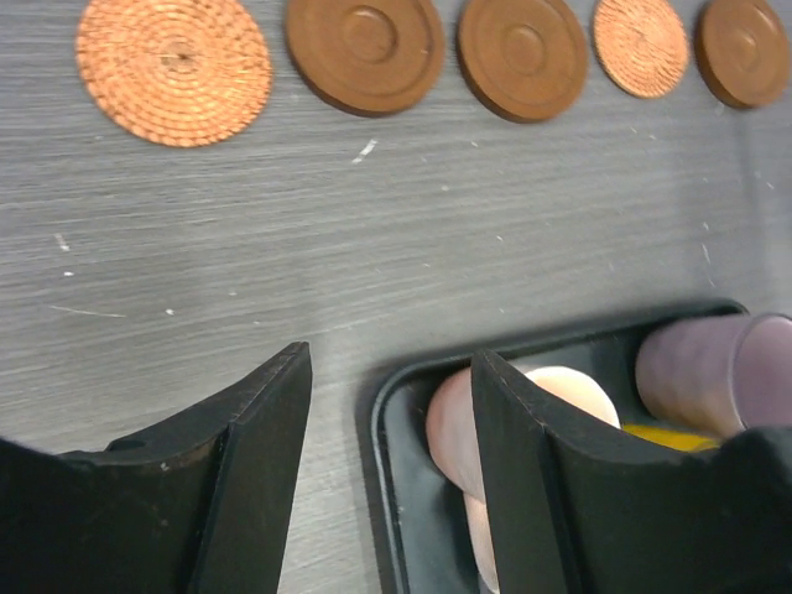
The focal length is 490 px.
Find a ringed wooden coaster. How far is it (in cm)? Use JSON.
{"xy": [177, 68], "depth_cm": 28.4}
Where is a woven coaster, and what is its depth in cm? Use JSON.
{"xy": [639, 34], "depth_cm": 40.3}
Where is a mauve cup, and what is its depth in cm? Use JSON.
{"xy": [710, 374], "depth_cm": 31.5}
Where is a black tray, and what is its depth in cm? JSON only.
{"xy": [425, 522], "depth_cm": 32.1}
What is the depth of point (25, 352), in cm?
25.5
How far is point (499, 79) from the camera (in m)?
0.35
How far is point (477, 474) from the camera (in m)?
0.26
